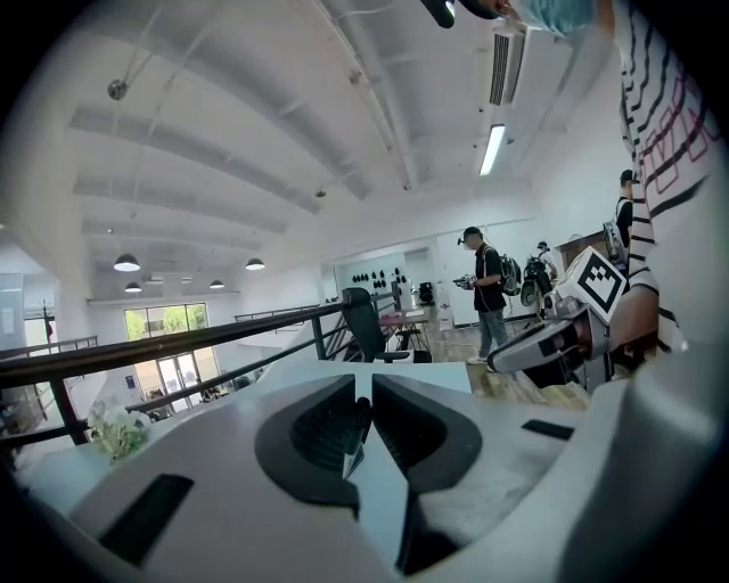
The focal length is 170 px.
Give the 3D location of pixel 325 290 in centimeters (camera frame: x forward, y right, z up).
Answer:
(539.6, -122.6, -0.2)

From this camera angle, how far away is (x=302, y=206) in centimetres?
426.6

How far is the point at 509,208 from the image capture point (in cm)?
303.6

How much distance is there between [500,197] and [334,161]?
12.507 feet

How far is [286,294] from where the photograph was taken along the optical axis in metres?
5.579

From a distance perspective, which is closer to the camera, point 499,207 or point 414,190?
point 499,207

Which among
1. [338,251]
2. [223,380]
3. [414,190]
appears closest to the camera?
[223,380]

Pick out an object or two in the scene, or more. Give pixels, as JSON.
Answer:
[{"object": "pen", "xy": [355, 427]}]

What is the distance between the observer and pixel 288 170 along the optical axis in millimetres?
3005

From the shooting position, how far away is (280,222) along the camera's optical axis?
497.7 centimetres

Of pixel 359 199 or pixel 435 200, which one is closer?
pixel 435 200

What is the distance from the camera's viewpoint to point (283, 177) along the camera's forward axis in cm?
315.7

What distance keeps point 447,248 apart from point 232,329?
4.184m

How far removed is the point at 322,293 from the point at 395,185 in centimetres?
372.0

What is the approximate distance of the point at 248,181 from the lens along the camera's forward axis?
276.9cm

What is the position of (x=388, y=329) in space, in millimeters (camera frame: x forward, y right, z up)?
(2599, 388, -599)

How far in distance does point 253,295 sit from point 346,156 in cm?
592.8

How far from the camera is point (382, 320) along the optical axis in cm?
203.5
